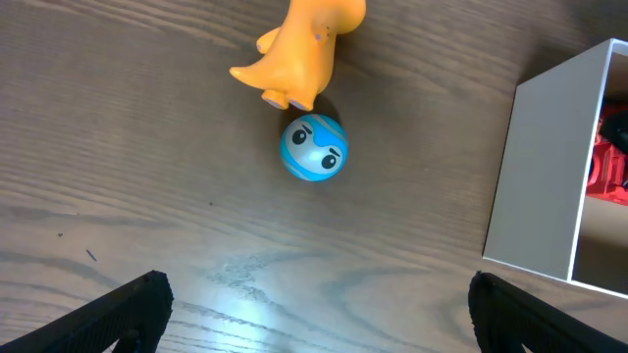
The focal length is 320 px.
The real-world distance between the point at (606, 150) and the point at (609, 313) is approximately 16.9 centimeters.
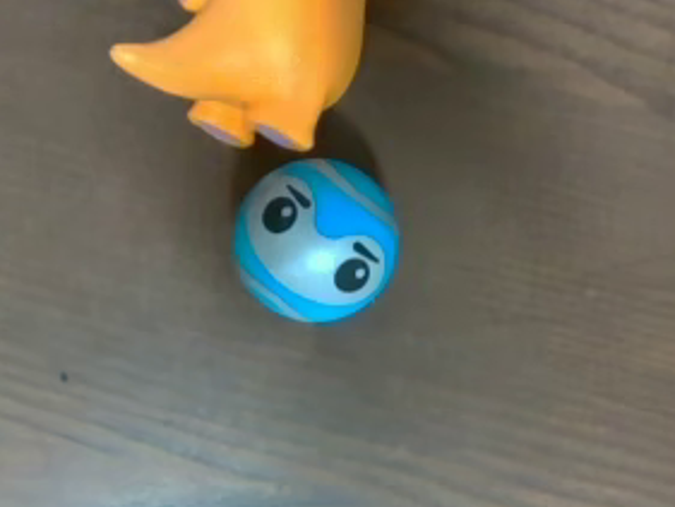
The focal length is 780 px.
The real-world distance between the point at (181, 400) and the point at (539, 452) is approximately 14.5 centimeters.
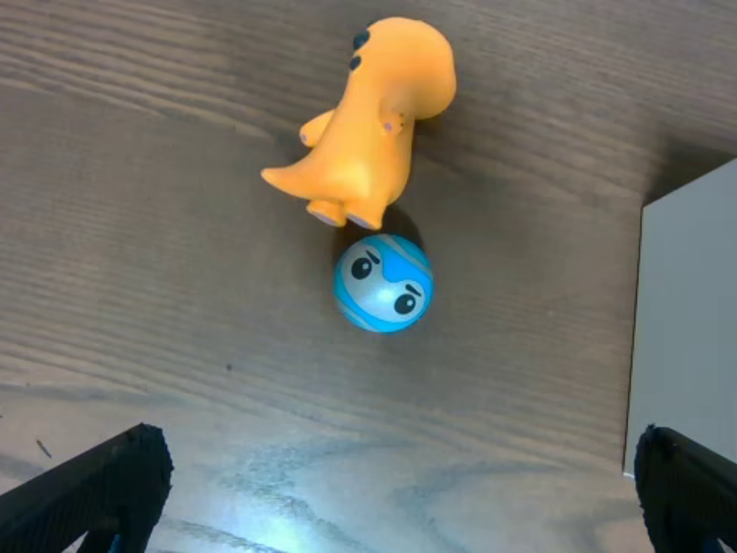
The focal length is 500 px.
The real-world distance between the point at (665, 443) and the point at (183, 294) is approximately 29.5 centimeters.
